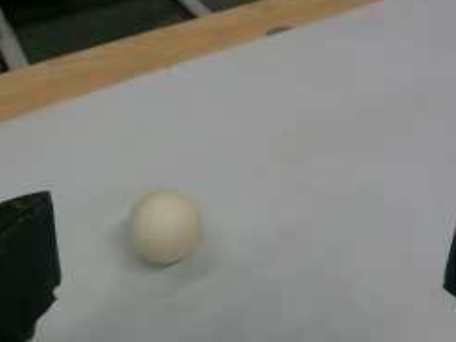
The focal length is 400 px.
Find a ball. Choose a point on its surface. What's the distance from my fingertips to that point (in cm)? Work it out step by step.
Where the fingertips would meet: at (249, 221), depth ~ 11.4 cm
Ball: at (164, 225), depth ~ 20.2 cm
Ahead = object depth - fingertip depth = 20.2 - 11.4 = 8.8 cm
Right of the fingertips ~ -3.5 cm
Down from the fingertips ~ 0.8 cm
Distance = sqrt(ahead**2 + right**2 + down**2) = sqrt(8.8**2 + (-3.5)**2 + 0.8**2) = 9.5 cm
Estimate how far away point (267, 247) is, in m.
0.23
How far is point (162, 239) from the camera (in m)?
0.20
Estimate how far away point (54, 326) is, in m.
0.20
